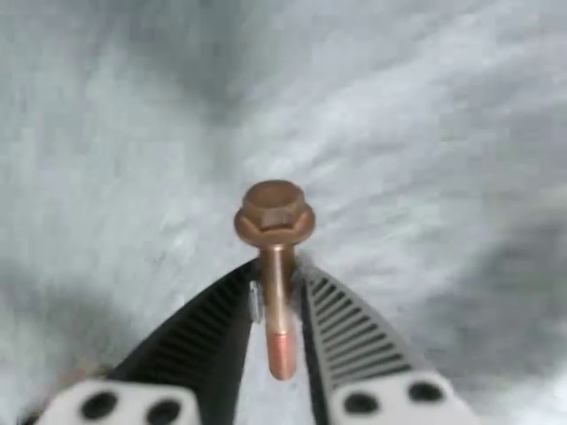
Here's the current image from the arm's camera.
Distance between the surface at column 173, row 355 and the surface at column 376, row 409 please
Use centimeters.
5 cm.
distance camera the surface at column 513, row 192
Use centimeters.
17 cm.
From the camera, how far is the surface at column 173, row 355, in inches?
4 in.
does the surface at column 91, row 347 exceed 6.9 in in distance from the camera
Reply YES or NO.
YES.
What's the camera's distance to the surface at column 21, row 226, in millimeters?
188 mm.
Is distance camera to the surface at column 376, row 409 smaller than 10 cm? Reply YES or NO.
YES.
